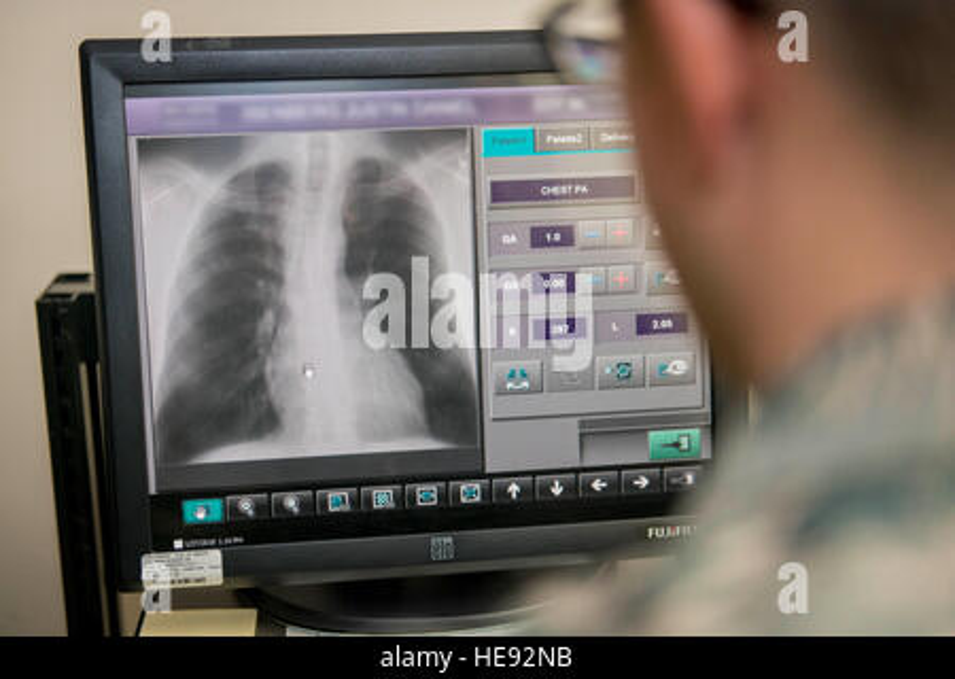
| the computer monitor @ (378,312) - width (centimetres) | 39.0 |
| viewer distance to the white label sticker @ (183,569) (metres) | 1.105 |
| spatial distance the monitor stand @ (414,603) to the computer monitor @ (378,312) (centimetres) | 17.8 |
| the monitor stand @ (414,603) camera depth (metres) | 1.135 |
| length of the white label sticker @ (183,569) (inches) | 1.8 |
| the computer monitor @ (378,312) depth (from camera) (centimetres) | 110.0 |
